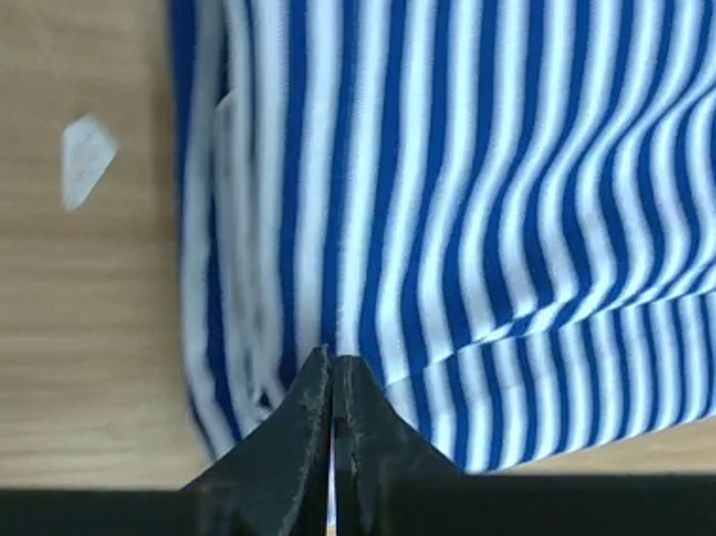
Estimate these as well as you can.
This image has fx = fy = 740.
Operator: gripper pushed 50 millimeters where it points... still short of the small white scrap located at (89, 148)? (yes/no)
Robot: no
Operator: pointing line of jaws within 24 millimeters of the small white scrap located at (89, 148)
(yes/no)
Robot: no
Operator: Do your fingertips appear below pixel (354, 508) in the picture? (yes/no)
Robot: no
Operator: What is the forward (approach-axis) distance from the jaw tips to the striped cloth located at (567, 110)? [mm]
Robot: about 49 millimeters
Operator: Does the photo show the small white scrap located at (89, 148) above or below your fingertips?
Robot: above
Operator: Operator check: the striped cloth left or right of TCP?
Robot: right
